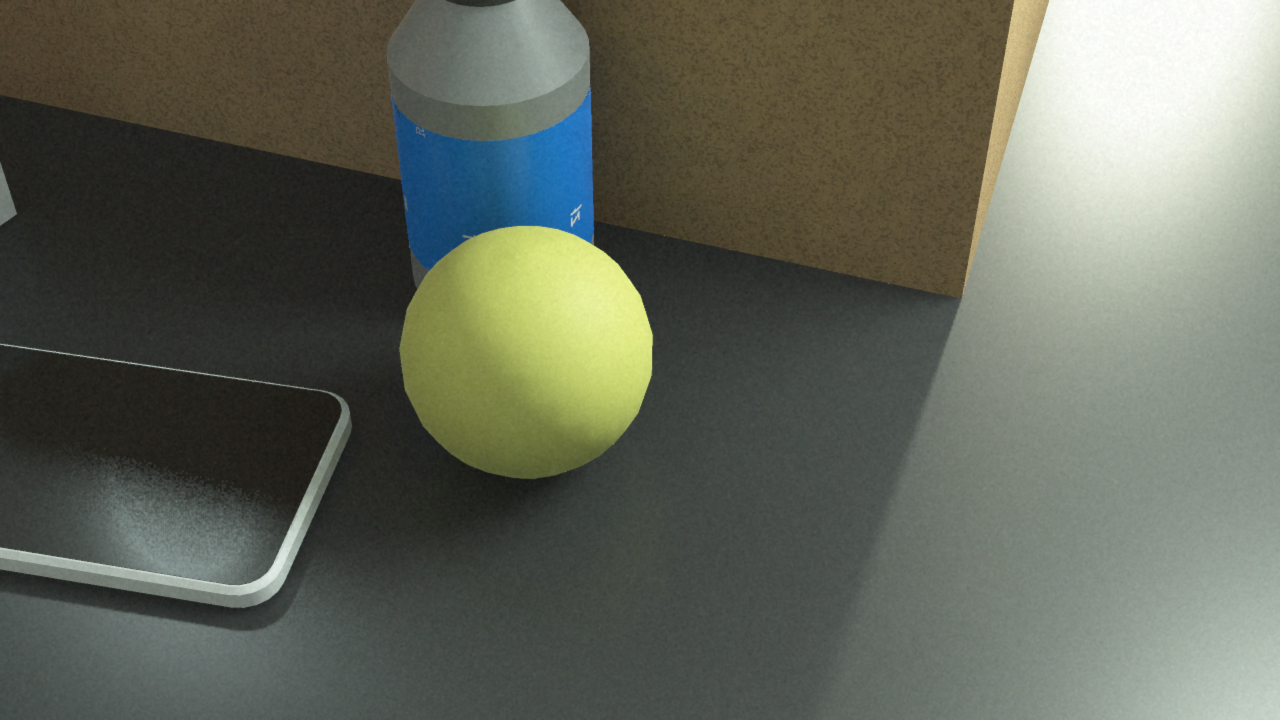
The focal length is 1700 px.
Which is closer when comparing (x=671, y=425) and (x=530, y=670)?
(x=530, y=670)

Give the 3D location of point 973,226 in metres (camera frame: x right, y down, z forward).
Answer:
(0.097, -0.039, 0.498)

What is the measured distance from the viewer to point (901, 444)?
473 mm

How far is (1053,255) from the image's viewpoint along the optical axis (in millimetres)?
532

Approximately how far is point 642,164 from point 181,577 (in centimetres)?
18.8

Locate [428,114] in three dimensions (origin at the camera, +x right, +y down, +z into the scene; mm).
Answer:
(-57, -66, 459)

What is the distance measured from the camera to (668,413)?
481mm

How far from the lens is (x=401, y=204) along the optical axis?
550 millimetres

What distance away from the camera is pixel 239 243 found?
535 millimetres

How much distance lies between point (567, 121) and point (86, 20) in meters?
0.189

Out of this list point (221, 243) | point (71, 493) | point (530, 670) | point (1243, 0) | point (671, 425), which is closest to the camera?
point (530, 670)

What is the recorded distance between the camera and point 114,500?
1.464 feet

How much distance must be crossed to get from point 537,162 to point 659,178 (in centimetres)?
6.4

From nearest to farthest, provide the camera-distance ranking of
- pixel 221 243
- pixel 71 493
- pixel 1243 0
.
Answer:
pixel 71 493, pixel 221 243, pixel 1243 0

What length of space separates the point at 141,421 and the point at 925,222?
23.1 centimetres

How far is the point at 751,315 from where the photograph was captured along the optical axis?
0.511m

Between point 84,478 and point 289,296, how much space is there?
92 millimetres

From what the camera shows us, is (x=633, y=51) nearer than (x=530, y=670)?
No

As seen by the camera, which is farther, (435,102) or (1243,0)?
(1243,0)

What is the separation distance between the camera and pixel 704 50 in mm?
487

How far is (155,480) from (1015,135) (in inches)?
12.00

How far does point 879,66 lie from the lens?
1.547 feet

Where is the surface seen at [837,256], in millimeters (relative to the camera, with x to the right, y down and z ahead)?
(60, -32, 521)
